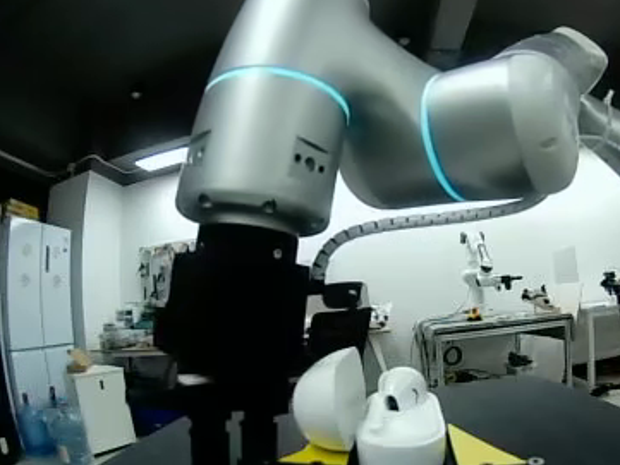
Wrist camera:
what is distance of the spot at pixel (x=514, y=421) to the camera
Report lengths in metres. 0.366 m
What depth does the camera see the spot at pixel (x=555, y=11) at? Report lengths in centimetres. 215.7 cm
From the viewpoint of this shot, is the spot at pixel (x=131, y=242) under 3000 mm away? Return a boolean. false
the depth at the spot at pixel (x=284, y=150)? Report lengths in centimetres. 18.1 cm
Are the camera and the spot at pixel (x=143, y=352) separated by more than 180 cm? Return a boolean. true
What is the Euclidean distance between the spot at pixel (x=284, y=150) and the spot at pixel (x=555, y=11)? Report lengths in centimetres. 338.1 cm
